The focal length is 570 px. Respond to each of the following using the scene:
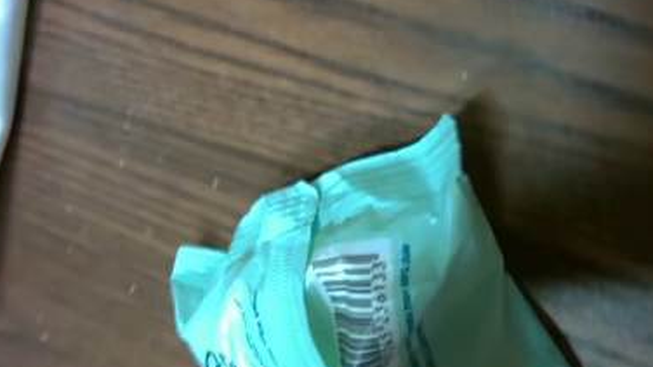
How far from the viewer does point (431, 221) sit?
9.2 centimetres

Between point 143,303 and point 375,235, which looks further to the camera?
point 143,303

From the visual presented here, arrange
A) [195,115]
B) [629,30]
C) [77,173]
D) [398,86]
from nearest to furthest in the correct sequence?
1. [629,30]
2. [398,86]
3. [195,115]
4. [77,173]

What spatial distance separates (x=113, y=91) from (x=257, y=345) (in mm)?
68

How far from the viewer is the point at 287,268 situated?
0.329ft

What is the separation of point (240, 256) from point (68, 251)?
75 millimetres

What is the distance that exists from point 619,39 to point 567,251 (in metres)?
0.04

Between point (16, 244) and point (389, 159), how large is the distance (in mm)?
129

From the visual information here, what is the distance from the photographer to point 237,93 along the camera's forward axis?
0.12 m

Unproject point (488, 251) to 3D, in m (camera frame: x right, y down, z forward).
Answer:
(0.029, 0.012, 0.096)

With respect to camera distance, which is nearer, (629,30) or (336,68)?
(629,30)

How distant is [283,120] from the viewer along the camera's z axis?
0.11 m

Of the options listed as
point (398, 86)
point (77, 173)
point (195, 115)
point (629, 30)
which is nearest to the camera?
point (629, 30)

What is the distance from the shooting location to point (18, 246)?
7.00 inches

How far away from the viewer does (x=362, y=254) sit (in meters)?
0.09

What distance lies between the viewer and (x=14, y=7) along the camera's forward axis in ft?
0.43

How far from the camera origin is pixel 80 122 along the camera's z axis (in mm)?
143

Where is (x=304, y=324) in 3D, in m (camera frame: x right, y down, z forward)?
(-0.003, 0.024, 0.095)

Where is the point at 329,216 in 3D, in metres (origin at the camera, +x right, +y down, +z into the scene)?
(0.001, 0.006, 0.102)

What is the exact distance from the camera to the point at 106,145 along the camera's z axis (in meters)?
0.14

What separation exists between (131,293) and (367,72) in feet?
0.32

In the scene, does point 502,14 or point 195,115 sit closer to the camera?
point 502,14
